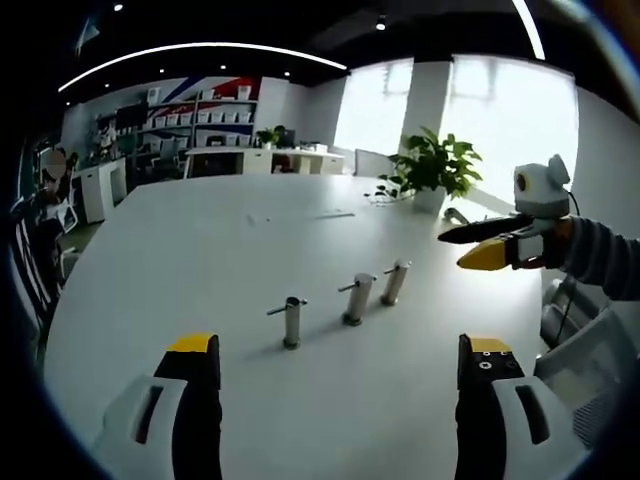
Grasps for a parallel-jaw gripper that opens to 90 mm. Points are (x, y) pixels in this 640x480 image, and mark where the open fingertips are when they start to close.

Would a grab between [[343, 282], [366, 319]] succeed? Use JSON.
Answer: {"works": true}

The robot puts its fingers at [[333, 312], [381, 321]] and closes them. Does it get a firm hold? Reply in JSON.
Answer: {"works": false, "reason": "slips"}

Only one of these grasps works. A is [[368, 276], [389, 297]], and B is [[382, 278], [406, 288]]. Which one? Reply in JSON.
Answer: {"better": "B", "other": "misses"}

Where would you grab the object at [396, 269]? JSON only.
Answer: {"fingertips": [[386, 272], [407, 291]]}

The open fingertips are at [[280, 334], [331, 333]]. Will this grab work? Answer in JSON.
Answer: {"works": false, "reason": "finger_hits_object"}

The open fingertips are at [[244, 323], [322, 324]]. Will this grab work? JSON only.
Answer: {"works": true}

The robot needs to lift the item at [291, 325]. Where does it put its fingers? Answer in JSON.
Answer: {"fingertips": [[284, 303], [287, 349]]}

